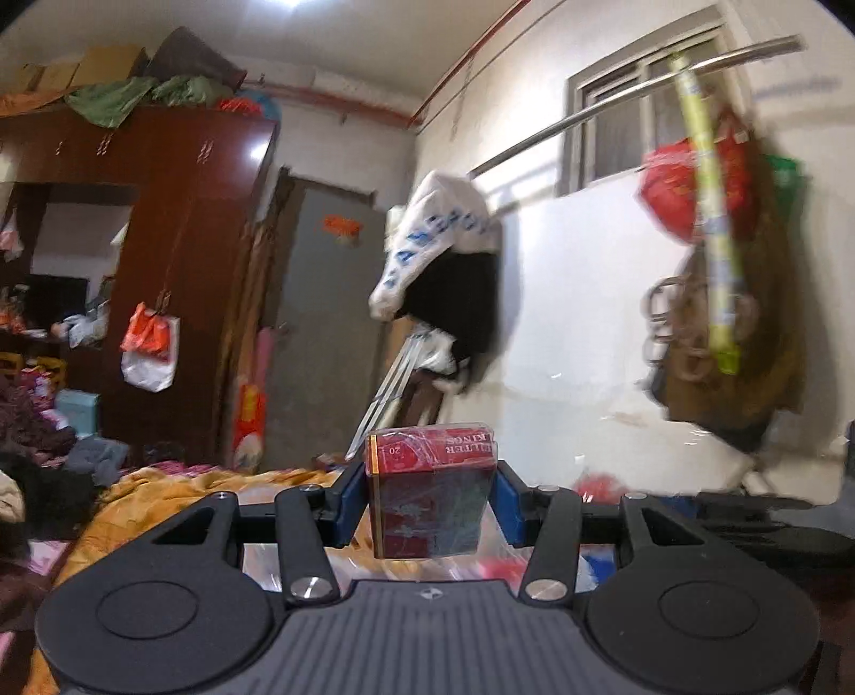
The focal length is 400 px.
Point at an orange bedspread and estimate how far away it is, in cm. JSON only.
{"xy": [177, 497], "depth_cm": 95.1}
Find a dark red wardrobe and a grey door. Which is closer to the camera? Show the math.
Dark red wardrobe: at (177, 257), depth: about 192.8 cm
Grey door: at (326, 332), depth: about 267.1 cm
Comparison: 192.8 < 267.1
Closer: dark red wardrobe
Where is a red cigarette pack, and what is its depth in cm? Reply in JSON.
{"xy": [432, 489], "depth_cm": 13.4}
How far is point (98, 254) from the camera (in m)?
2.00
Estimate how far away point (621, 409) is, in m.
0.90
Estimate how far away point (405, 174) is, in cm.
287.5
